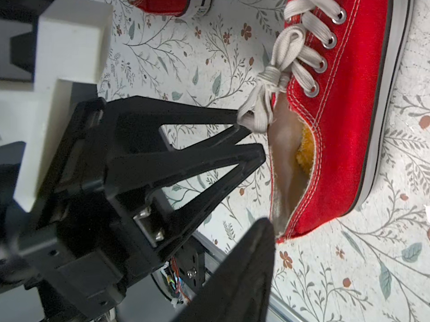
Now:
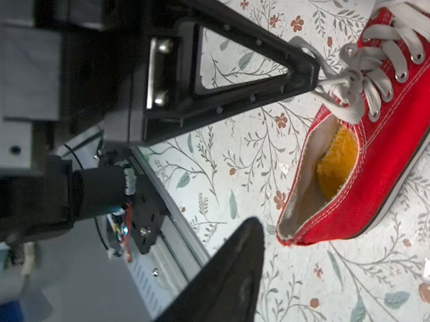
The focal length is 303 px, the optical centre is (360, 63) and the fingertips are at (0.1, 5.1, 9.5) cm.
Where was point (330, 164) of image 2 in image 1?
[308, 151]
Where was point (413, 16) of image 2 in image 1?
out of view
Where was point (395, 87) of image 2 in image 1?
[326, 55]
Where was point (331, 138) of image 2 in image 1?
[299, 126]
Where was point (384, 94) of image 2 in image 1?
[315, 67]
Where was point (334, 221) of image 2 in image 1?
[320, 203]
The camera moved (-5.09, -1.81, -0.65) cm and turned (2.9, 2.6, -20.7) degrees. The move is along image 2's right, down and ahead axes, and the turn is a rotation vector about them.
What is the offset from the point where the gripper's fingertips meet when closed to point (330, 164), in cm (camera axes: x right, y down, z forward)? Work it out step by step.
Same point in image 1: (308, 151)
Lens distortion: small
Without the rotation = (308, 151) rotated by (-2.9, -2.6, 20.7) degrees = (262, 141)
Shift in x = 262 - 330 = -68 px
Pixels from centre = 262 - 360 = -98 px
Depth = (focal length · move right - pixels from centre · move ahead) / shift = (303 · (-5.09) - (-98) · (-0.65)) / (-68) = (-1542.27 - 63.7) / (-68) = -1605.97 / (-68) = 23.6 cm
Right of the camera ≈ -2.3 cm
Down from the camera ≈ 7.3 cm
Offset = (right, down, depth) - fingertips = (-2.3, 7.3, 23.6) - (0.1, 5.1, 9.5) = (-2.4, 2.2, 14.1) cm
Between the fingers? no
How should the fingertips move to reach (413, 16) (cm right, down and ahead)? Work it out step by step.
Same point in image 1: out of view, so can't triangulate
Depth ≈ 19.3 cm
Right of the camera ≈ 3.4 cm
Down from the camera ≈ -2.8 cm
Offset = (right, down, depth) - fingertips = (3.4, -2.8, 19.3) - (0.1, 5.1, 9.5) = (3.3, -7.9, 9.8) cm
Between the fingers? no
